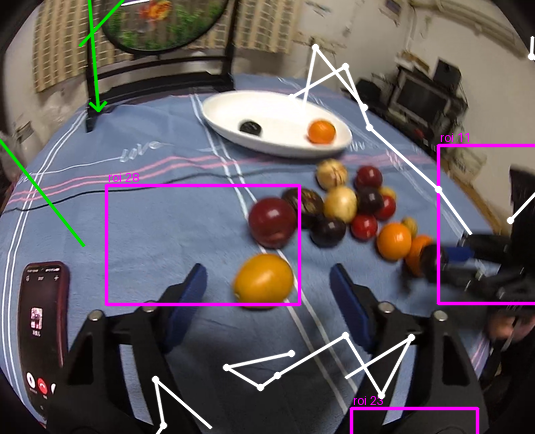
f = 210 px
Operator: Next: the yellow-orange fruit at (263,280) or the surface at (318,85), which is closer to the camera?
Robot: The yellow-orange fruit at (263,280).
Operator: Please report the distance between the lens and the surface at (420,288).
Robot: Approx. 160 mm.
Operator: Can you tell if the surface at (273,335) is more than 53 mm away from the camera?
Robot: Yes.
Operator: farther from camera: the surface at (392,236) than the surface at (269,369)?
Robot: Yes.
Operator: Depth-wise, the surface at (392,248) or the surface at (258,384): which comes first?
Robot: The surface at (258,384).
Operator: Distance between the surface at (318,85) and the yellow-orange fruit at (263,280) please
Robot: Approx. 732 mm.
